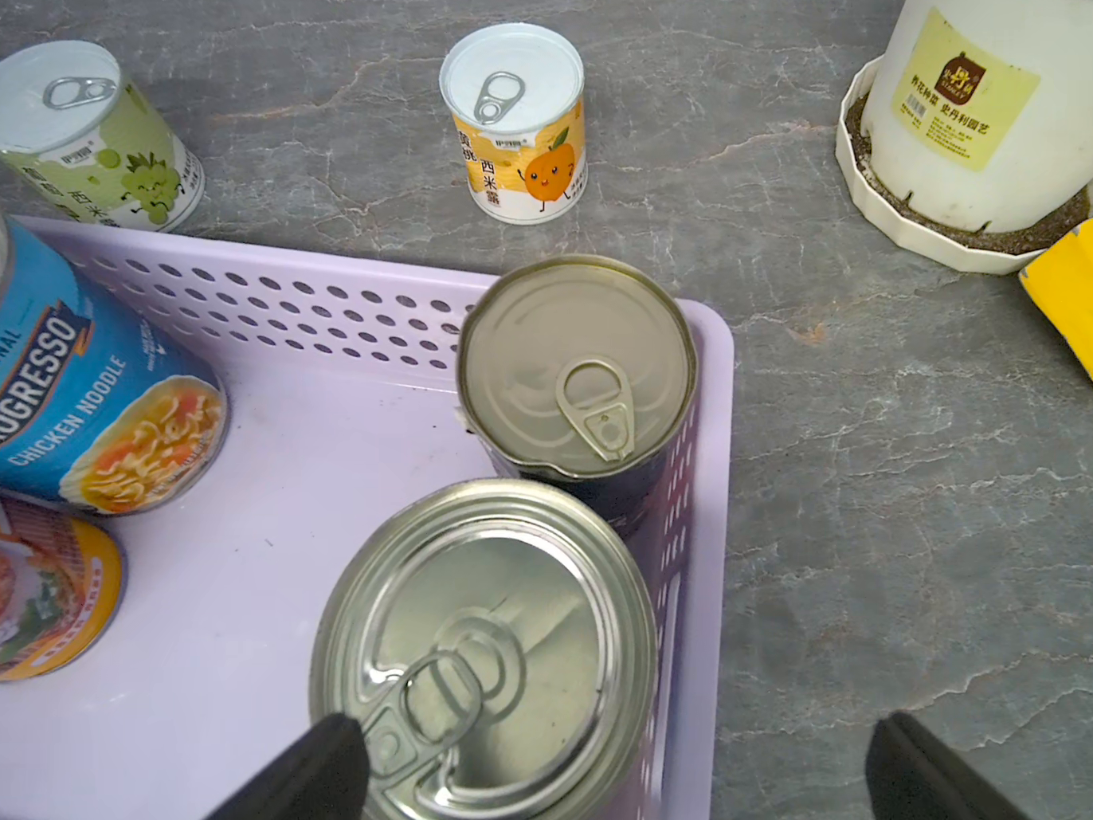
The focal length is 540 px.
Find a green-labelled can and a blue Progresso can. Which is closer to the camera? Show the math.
Green-labelled can: at (58, 112), depth ≈ 26.8 cm
Blue Progresso can: at (10, 382), depth ≈ 18.1 cm
Comparison: 18.1 < 26.8
Closer to the camera: blue Progresso can
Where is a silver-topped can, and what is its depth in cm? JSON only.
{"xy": [488, 630], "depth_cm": 13.8}
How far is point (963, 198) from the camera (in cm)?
29.8
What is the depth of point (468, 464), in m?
0.268
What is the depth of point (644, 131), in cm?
35.0
